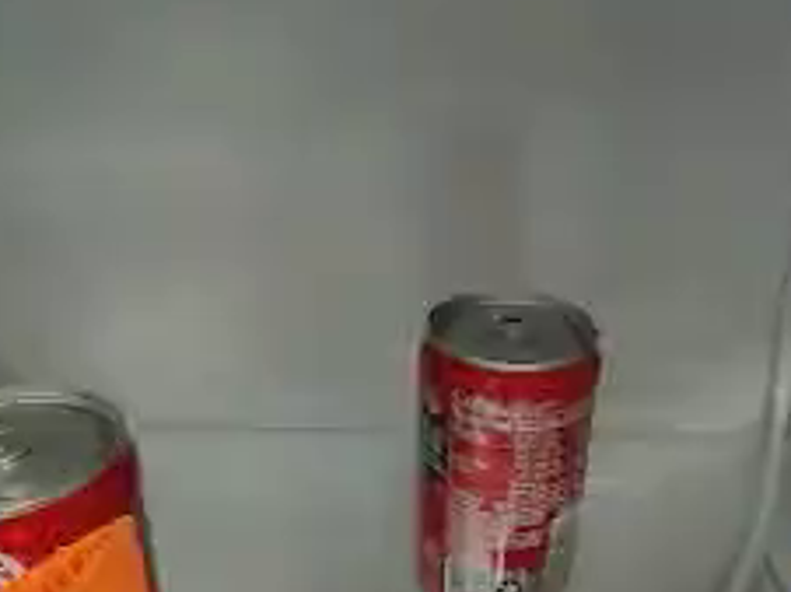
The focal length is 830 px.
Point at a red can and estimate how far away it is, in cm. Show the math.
Location: (509, 366)
Edges: (422, 457), (587, 461)
Size in pixels = sqrt((587 - 422)**2 + (461 - 457)**2) = 165 px
Actual size ~ 5.2 cm
Distance = focal length * actual size / size in pixels = 830 * 5.2 / 165 = 26.2 cm
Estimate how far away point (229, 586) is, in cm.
43.3
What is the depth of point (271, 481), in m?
0.413
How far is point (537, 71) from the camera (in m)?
0.343
